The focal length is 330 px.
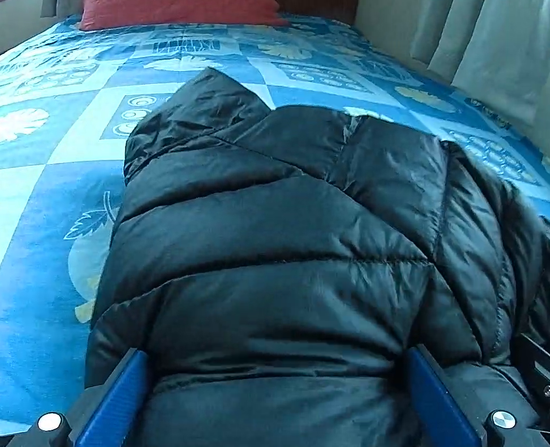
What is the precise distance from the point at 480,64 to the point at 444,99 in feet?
0.434

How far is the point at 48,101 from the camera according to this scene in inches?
14.50

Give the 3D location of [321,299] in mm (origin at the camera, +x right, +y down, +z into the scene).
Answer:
(14, 24, 100)

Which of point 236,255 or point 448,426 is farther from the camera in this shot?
point 236,255

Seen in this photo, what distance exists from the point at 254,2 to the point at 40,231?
129.9 centimetres

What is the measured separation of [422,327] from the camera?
0.105 metres

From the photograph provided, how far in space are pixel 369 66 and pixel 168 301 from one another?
0.854 meters

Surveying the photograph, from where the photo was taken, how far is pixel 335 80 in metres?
0.562

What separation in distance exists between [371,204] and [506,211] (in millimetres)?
73

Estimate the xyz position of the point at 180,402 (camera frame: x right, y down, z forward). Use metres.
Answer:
(-0.029, 0.054, 0.087)

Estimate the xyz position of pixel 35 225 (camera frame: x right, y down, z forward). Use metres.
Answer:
(-0.177, -0.004, 0.197)

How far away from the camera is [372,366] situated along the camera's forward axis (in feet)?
0.320

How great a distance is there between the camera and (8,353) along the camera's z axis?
4.96 inches

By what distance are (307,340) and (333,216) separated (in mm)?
44

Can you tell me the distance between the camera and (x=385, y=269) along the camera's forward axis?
107 mm

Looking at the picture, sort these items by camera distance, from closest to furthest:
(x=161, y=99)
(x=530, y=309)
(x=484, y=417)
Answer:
(x=484, y=417) < (x=530, y=309) < (x=161, y=99)

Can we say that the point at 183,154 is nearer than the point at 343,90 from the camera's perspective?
Yes

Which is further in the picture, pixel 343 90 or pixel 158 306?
pixel 343 90

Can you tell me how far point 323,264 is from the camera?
4.16 inches

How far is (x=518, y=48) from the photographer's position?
464 millimetres

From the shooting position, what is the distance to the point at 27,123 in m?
0.312

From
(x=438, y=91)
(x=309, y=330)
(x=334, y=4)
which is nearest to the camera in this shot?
(x=309, y=330)
